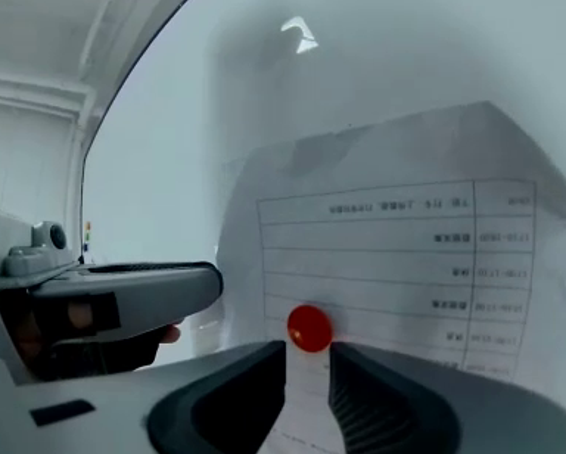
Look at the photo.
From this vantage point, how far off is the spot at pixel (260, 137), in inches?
approximately 6.4 inches
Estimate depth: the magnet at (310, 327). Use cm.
approximately 13.2 centimetres
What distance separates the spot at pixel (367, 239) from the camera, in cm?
approximately 11.7 centimetres
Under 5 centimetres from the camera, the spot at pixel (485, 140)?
no
